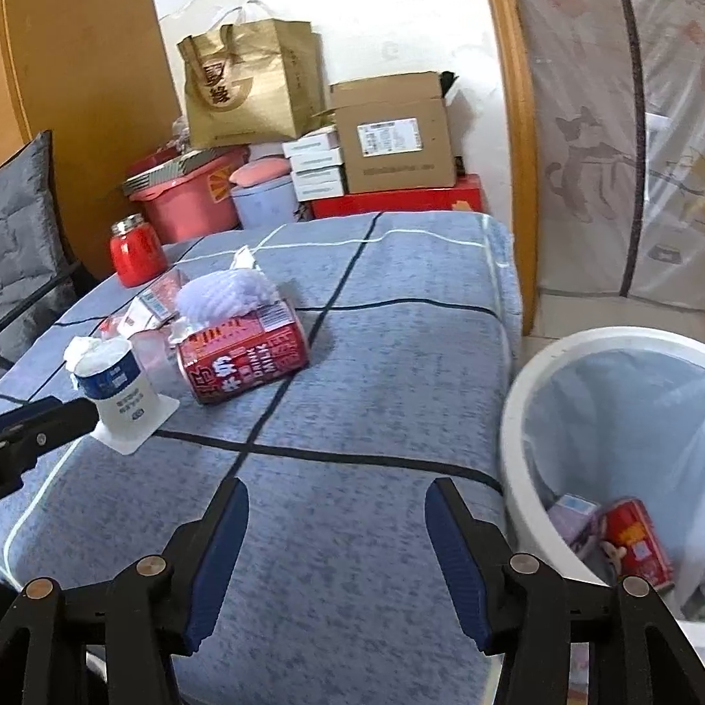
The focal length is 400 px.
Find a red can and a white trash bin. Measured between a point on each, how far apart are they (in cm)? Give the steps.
Red can: pixel (248, 351), depth: about 25.4 cm
White trash bin: pixel (615, 412), depth: about 26.7 cm
Difference across the image: about 28.9 cm
Depth difference = 26.7 - 25.4 = 1.3 cm
Distance = sqrt(difference across the image^2 + depth difference^2) = sqrt(28.9^2 + 1.3^2) = 28.9 cm
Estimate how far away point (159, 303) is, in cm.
31.9
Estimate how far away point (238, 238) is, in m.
0.58
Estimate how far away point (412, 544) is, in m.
0.17
